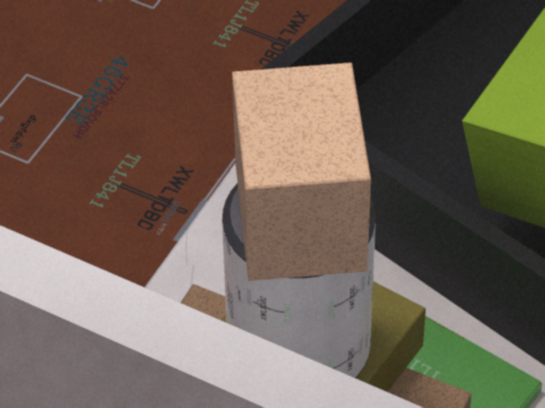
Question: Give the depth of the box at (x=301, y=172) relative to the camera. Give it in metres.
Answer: Around 0.95 meters.

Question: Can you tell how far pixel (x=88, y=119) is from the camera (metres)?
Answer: Around 2.32 meters.

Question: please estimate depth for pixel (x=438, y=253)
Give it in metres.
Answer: Around 1.23 meters.

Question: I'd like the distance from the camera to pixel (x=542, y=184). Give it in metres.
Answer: Around 1.20 meters.

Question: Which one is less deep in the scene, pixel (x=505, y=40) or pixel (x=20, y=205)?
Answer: Pixel (x=505, y=40).

